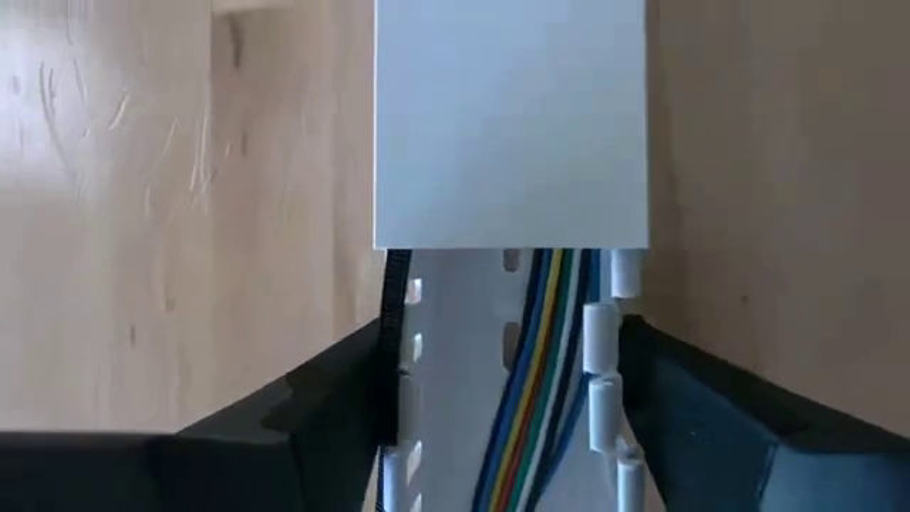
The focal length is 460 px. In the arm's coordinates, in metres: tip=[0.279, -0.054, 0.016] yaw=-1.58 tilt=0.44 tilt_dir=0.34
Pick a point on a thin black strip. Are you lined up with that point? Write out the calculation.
Thin black strip: pixel (394, 336)
Where the gripper would land: (508, 329)
Gap right in the picture ≈ -0.020 m
Gap up in the picture ≈ 0.003 m
Picture right, in the arm's axes = (cos(yaw), sin(yaw)) = (cos(-1.58), sin(-1.58)) = (-0.009, -1.000)
Picture up, in the arm's axes = (-sin(yaw), cos(yaw)) = (1.000, -0.009)
Move = gap right × picture right + gap up × picture up = -0.020 × (-0.009, -1.000) + 0.003 × (1.000, -0.009) = (0.003, 0.020) m
New position = tip + move = (0.279, -0.054) + (0.003, 0.020) = (0.282, -0.034) m
Distance to move = √(0.003² + 0.020²) = 0.02022 m
Lined up (within 0.02 m)? 0.02022 ≥ 0.02, so no
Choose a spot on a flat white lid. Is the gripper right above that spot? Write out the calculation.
Flat white lid: pixel (509, 120)
Where the gripper would land: (508, 329)
Gap right in the picture ≈ 0.005 m
Gap up in the picture ≈ 0.043 m
Picture right, in the arm's axes = (cos(yaw), sin(yaw)) = (cos(-1.58), sin(-1.58)) = (-0.009, -1.000)
Picture up, in the arm's axes = (-sin(yaw), cos(yaw)) = (1.000, -0.009)
Move = gap right × picture right + gap up × picture up = 0.005 × (-0.009, -1.000) + 0.043 × (1.000, -0.009) = (0.043, -0.005) m
New position = tip + move = (0.279, -0.054) + (0.043, -0.005) = (0.322, -0.059) m
Distance to move = √(0.043² + (-0.005)²) = 0.043 m
Lined up (within 0.02 m)? 0.043 ≥ 0.02, so no
